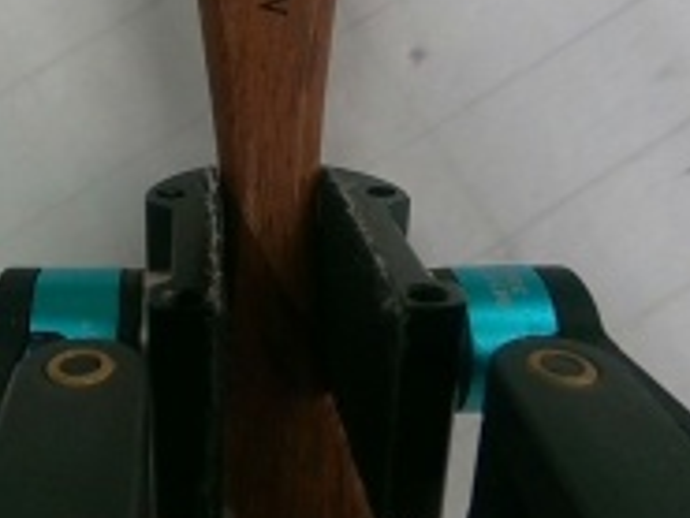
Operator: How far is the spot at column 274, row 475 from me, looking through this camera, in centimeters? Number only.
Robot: 9.3
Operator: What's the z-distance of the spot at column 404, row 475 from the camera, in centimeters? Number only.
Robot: 7.7
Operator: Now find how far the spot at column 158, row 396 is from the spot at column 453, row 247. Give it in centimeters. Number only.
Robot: 6.2
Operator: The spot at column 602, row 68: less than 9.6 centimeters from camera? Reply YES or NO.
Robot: NO
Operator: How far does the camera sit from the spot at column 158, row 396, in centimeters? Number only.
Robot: 7.2
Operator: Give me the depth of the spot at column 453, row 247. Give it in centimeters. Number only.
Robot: 12.3
